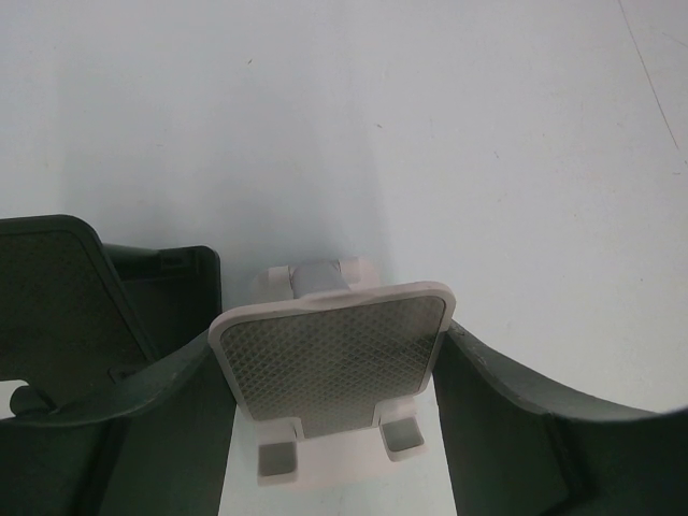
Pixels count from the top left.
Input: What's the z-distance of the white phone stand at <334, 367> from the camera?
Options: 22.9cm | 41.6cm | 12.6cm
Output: 12.6cm
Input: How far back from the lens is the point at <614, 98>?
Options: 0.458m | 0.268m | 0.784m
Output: 0.268m
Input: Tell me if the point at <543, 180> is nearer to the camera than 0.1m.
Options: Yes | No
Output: No
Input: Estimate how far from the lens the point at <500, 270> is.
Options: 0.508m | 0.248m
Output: 0.248m
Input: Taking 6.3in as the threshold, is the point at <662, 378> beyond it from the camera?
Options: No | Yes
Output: Yes
